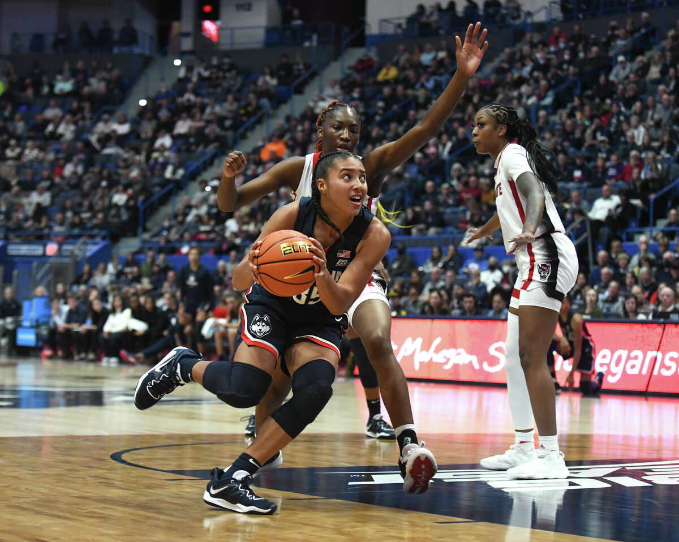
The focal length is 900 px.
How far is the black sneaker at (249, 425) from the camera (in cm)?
619.1
